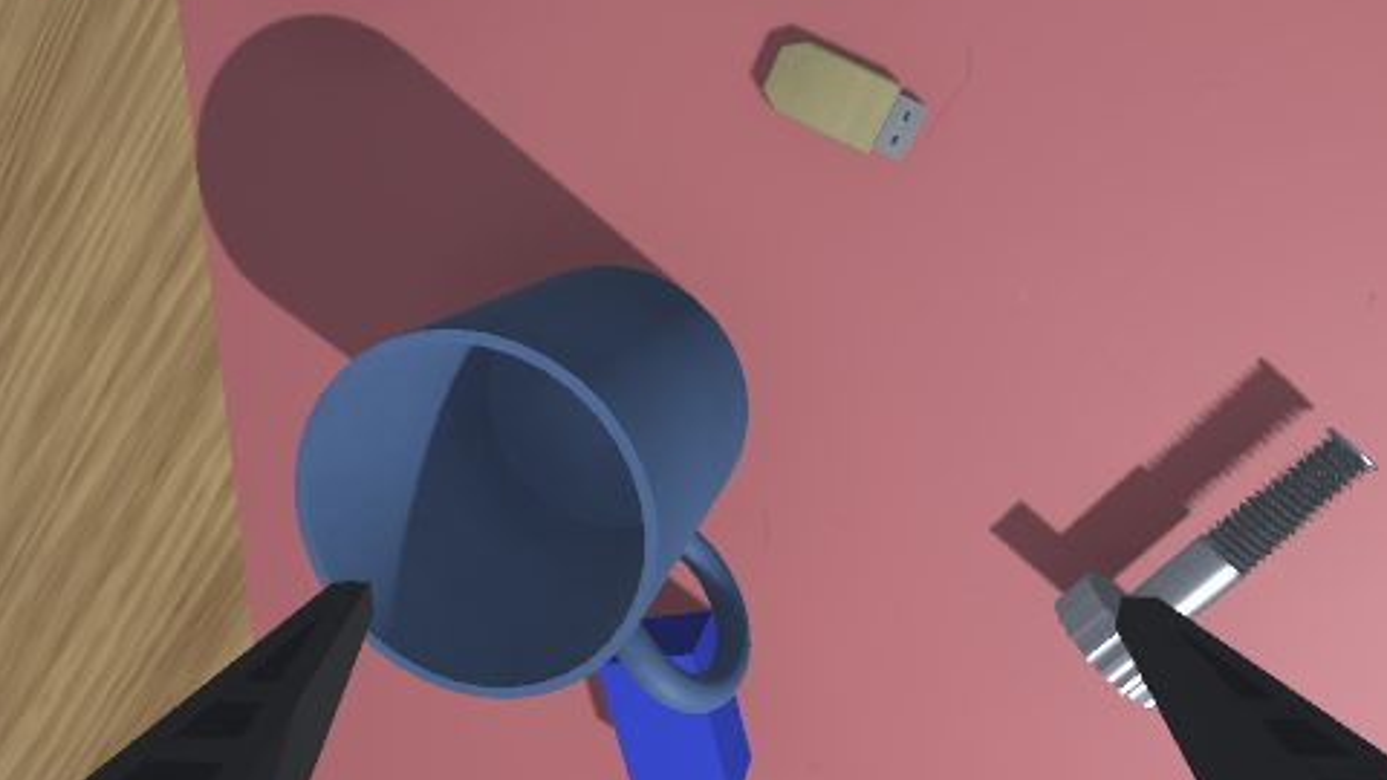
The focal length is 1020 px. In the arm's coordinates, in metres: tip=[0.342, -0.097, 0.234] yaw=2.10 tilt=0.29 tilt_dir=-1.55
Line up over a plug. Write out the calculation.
Plug: pixel (842, 99)
Going straight down, the gripper lands at: (868, 317)
Offset right in the picture ≈ -0.011 m
Offset up in the picture ≈ 0.062 m
Picture right, in the arm's axes = (cos(yaw), sin(yaw)) = (cos(2.10), sin(2.10)) = (-0.505, 0.863)
Picture up, in the arm's axes = (-sin(yaw), cos(yaw)) = (-0.863, -0.505)
Move = offset right · picture right + offset up · picture up = -0.011 · (-0.505, 0.863) + 0.062 · (-0.863, -0.505) = (-0.048, -0.041) m
Target = tip + move = (0.342, -0.097) + (-0.048, -0.041) = (0.294, -0.138) m
Length of the move = √((-0.048)² + (-0.041)²) = 0.063 m
Lined up already (within 0.02 m)? 0.063 ≥ 0.02, so no
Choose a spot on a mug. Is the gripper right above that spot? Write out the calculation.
Mug: pixel (533, 486)
Going straight down, the gripper lands at: (868, 317)
Offset right in the picture ≈ -0.106 m
Offset up in the picture ≈ -0.064 m
Picture right, in the arm's axes = (cos(yaw), sin(yaw)) = (cos(2.10), sin(2.10)) = (-0.505, 0.863)
Picture up, in the arm's axes = (-sin(yaw), cos(yaw)) = (-0.863, -0.505)
Move = offset right · picture right + offset up · picture up = -0.106 · (-0.505, 0.863) + (-0.064) · (-0.863, -0.505) = (0.109, -0.059) m
Target = tip + move = (0.342, -0.097) + (0.109, -0.059) = (0.451, -0.156) m
Length of the move = √(0.109² + (-0.059)²) = 0.124 m
Lined up (within 0.02 m)? 0.124 ≥ 0.02, so no
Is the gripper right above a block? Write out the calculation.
Block: pixel (674, 743)
Going straight down, the gripper lands at: (868, 317)
Offset right in the picture ≈ -0.048 m
Offset up in the picture ≈ -0.135 m
Picture right, in the arm's axes = (cos(yaw), sin(yaw)) = (cos(2.10), sin(2.10)) = (-0.505, 0.863)
Picture up, in the arm's axes = (-sin(yaw), cos(yaw)) = (-0.863, -0.505)
Move = offset right · picture right + offset up · picture up = -0.048 · (-0.505, 0.863) + (-0.135) · (-0.863, -0.505) = (0.141, 0.027) m
Target = tip + move = (0.342, -0.097) + (0.141, 0.027) = (0.483, -0.070) m
Length of the move = √(0.141² + 0.027²) = 0.144 m
Lined up (within 0.02 m)? 0.144 ≥ 0.02, so no
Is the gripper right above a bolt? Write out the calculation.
Bolt: pixel (1209, 559)
Going straight down, the gripper lands at: (868, 317)
Offset right in the picture ≈ 0.097 m
Offset up in the picture ≈ -0.054 m
Picture right, in the arm's axes = (cos(yaw), sin(yaw)) = (cos(2.10), sin(2.10)) = (-0.505, 0.863)
Picture up, in the arm's axes = (-sin(yaw), cos(yaw)) = (-0.863, -0.505)
Move = offset right · picture right + offset up · picture up = 0.097 · (-0.505, 0.863) + (-0.054) · (-0.863, -0.505) = (-0.002, 0.111) m
Target = tip + move = (0.342, -0.097) + (-0.002, 0.111) = (0.340, 0.014) m
Length of the move = √((-0.002)² + 0.111²) = 0.111 m
Lined up (within 0.02 m)? 0.111 ≥ 0.02, so no
